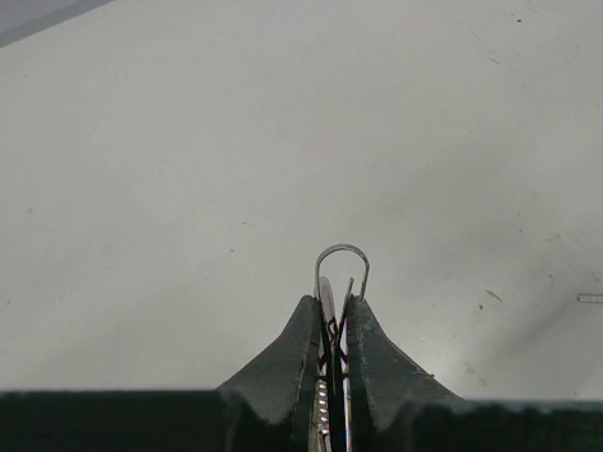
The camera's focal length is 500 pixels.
What is the depth value of the spot at (x=111, y=336)? Answer in centimeters.

Around 38.3 cm.

What is the depth value of the spot at (x=567, y=115)? Answer in centimeters.

Around 49.6 cm.

What is the depth value of the spot at (x=357, y=327)? Answer in centimeters.

Around 11.1 cm.

What is the depth value of the spot at (x=497, y=316)? Answer in centimeters.

Around 39.8 cm.

What is the depth value of the spot at (x=390, y=256)? Answer in centimeters.

Around 41.9 cm.

